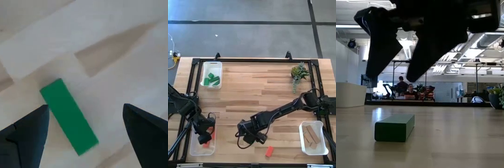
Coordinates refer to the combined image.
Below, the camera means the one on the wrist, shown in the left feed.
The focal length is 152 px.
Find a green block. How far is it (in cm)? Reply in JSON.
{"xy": [68, 116], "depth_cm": 14.9}
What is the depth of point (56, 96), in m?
0.148
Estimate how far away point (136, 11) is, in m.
0.178
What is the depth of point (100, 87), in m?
0.168
